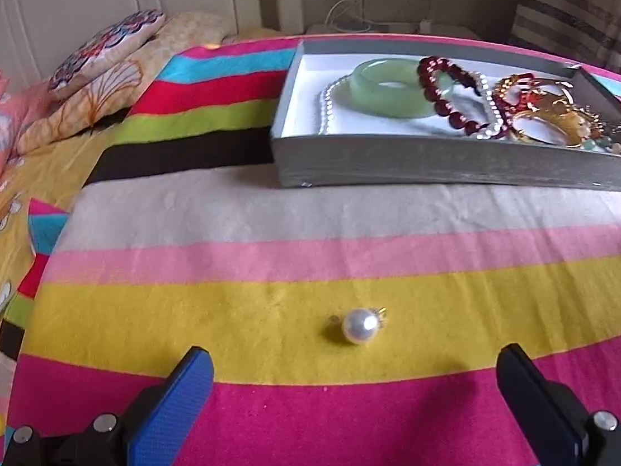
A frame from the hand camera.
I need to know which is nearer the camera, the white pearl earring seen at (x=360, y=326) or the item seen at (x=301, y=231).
the white pearl earring
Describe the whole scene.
A gripper with two dark jaws reaches over a surface covered with a brightly striped cloth, where a small pearl piece lies on a yellow stripe. Behind it is an open gray box with a white interior holding bracelets and other jewelry. Patterned pillows or cushions are visible in the background on the left.
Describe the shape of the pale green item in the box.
It is a round ring, like a bangle.
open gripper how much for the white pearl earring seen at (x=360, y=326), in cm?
1.6 centimeters
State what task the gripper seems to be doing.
It seems to be about to pick up the small pearl piece lying on the striped cloth, perhaps to put it in the box with the other jewelry.
